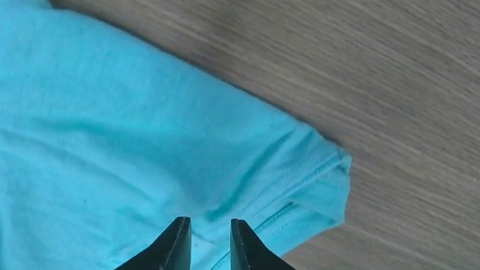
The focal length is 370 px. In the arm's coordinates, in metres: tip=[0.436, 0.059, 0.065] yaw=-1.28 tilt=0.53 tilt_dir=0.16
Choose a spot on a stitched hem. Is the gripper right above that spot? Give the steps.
Stitched hem: at (313, 183)
Going straight down, the gripper lands at: (204, 191)
Offset right in the image ≈ 0.054 m
Offset up in the image ≈ 0.005 m
Image right, in the arm's axes = (cos(yaw), sin(yaw)) = (cos(-1.28), sin(-1.28)) = (0.287, -0.958)
Image up, in the arm's axes = (-sin(yaw), cos(yaw)) = (0.958, 0.287)
Move = offset right · image right + offset up · image up = 0.054 · (0.287, -0.958) + 0.005 · (0.958, 0.287) = (0.020, -0.050) m
Goal = tip + move = (0.436, 0.059) + (0.020, -0.050) = (0.456, 0.009) m
Distance to move = √(0.020² + (-0.050)²) = 0.054 m
Lined up (within 0.02 m)? 0.054 ≥ 0.02, so no
